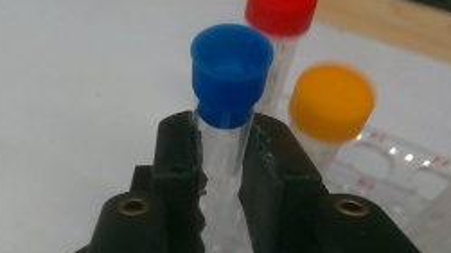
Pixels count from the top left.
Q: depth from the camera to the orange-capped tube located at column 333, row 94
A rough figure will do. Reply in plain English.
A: That's 10cm.
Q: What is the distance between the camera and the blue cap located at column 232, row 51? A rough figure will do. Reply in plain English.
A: Close to 6cm.
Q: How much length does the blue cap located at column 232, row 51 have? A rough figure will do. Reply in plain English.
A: Around 2cm long.
